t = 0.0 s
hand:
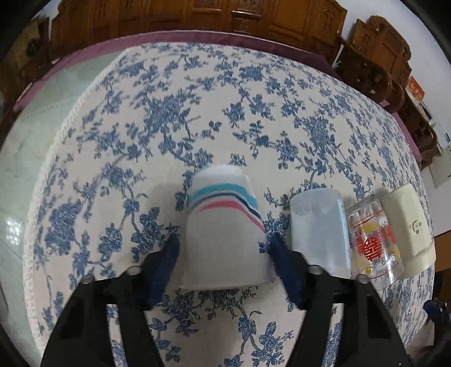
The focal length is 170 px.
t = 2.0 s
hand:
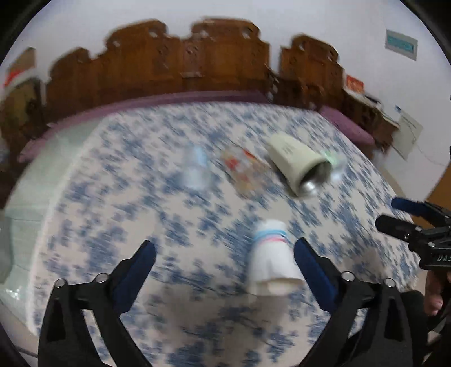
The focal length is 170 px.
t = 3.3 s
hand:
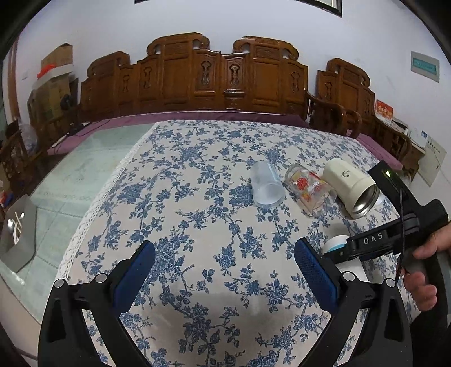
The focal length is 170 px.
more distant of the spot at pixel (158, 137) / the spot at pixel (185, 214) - The spot at pixel (158, 137)
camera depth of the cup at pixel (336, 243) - 21 cm
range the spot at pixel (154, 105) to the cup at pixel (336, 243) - 146 cm
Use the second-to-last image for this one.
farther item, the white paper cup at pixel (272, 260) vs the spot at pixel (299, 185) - The spot at pixel (299, 185)
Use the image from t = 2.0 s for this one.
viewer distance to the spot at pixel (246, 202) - 30 cm
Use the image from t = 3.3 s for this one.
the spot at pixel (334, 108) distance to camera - 76 cm
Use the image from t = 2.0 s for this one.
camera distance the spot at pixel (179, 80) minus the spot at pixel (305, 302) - 88 cm
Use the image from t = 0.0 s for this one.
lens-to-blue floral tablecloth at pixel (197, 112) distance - 21 cm
